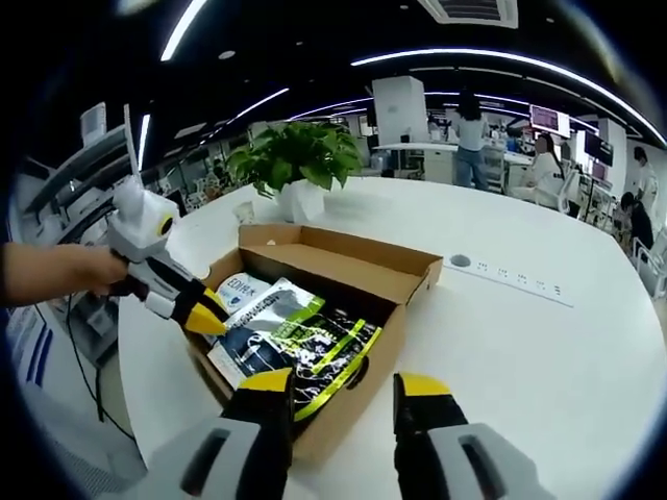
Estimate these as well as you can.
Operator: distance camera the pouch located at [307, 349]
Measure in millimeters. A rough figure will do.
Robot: 192 mm
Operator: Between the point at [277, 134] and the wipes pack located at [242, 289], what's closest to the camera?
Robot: The wipes pack located at [242, 289]
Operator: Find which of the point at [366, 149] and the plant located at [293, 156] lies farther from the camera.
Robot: The point at [366, 149]
